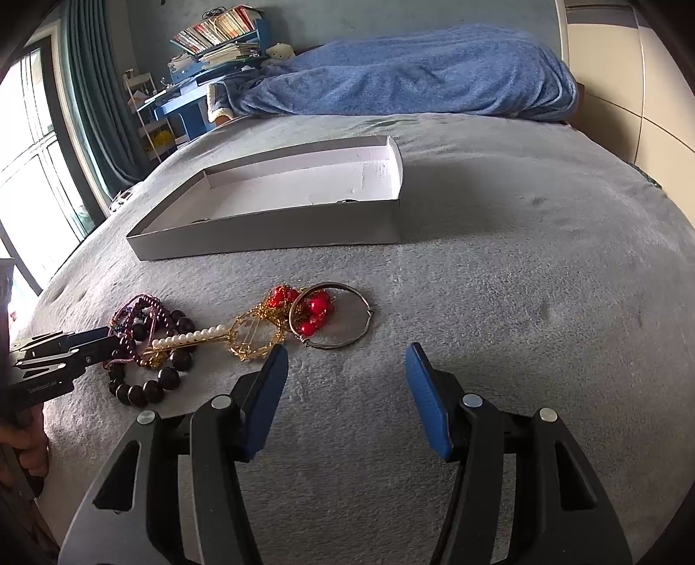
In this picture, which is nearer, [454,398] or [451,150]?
[454,398]

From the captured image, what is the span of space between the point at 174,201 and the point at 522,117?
0.943 meters

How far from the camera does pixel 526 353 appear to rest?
11.8cm

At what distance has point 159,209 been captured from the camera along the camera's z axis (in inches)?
10.92

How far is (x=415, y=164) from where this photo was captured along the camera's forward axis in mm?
321

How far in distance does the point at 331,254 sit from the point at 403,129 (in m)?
0.406

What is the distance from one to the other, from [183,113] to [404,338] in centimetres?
207.7

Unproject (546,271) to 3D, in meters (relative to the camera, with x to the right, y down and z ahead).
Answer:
(0.147, -0.010, 0.154)

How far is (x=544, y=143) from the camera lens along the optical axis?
39.3 cm

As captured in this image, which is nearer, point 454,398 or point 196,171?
point 454,398

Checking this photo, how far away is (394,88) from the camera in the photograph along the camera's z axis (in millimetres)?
681

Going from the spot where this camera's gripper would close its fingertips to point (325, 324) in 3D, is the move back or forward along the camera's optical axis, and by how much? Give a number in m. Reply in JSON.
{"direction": "forward", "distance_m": 0.025}

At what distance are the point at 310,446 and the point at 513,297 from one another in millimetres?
145

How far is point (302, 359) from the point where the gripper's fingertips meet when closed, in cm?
2.6

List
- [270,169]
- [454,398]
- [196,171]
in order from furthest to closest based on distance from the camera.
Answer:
[196,171] → [270,169] → [454,398]

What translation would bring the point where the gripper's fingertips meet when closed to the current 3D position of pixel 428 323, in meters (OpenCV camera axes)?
(0.046, -0.015, 0.015)

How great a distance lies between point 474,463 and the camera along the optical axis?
1.94 inches

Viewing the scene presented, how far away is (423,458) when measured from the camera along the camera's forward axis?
0.093 m

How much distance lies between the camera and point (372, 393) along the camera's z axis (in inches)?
4.75

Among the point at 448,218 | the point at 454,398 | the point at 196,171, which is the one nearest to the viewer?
the point at 454,398

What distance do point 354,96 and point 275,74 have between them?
1.687 feet

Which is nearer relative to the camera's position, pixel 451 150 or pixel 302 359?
pixel 302 359

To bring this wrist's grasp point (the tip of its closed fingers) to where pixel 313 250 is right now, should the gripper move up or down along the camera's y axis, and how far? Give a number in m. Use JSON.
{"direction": "up", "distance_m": 0.063}

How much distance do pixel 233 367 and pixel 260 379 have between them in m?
0.064

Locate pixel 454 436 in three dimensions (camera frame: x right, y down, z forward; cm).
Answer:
(3.1, 4.3, 6.3)

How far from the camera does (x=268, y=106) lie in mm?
810

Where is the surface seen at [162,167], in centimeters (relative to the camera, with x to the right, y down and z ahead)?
(-50.2, -32.5, 55.9)
